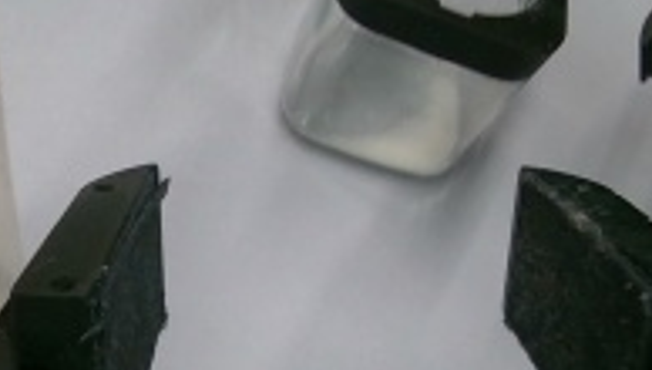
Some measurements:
<question>How far from the spot at [78, 260] is the jar near [428, 28]? I need it in centimeters.</question>
<answer>~16.5 centimetres</answer>
<question>How far are the spot at [475, 348] and the spot at [596, 79] from each other? I need it in centimeters.</question>
<answer>~15.9 centimetres</answer>
<question>How far away does the spot at [31, 327] sit from the point where this was shot? I need it in centimeters.</question>
<answer>~7.1 centimetres</answer>
<question>Depth-wise, the jar near [428, 28] or the spot at [559, 230]: which comes first?</question>
<answer>The spot at [559, 230]</answer>
